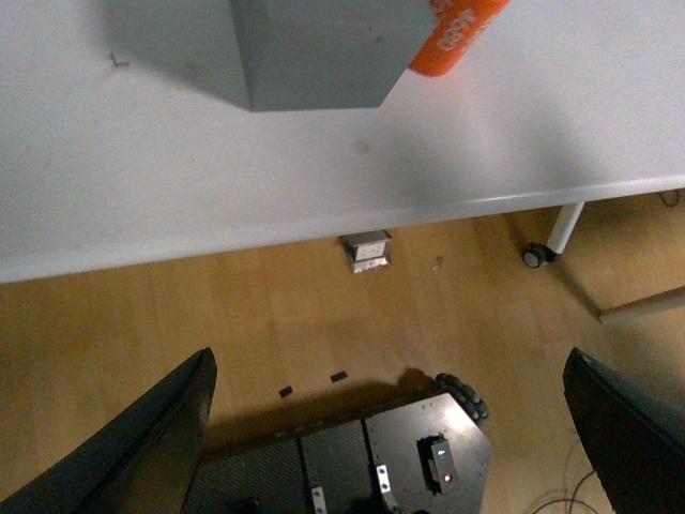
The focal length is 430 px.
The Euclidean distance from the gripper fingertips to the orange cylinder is 24.7 cm.
